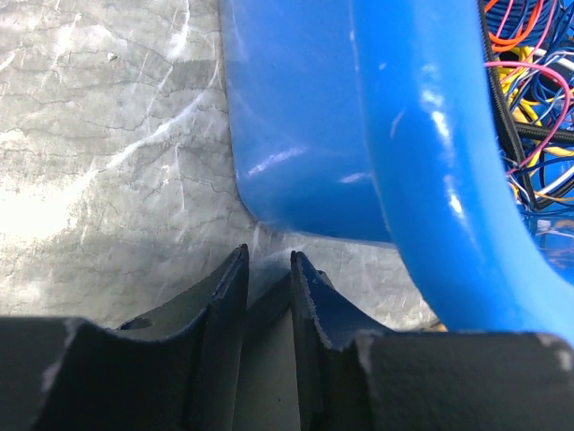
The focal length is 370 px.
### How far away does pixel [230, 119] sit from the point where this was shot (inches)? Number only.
6.3

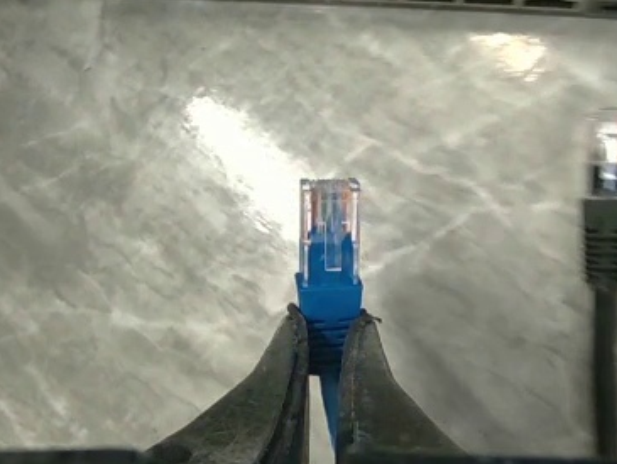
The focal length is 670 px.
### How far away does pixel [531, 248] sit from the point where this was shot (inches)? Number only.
6.9

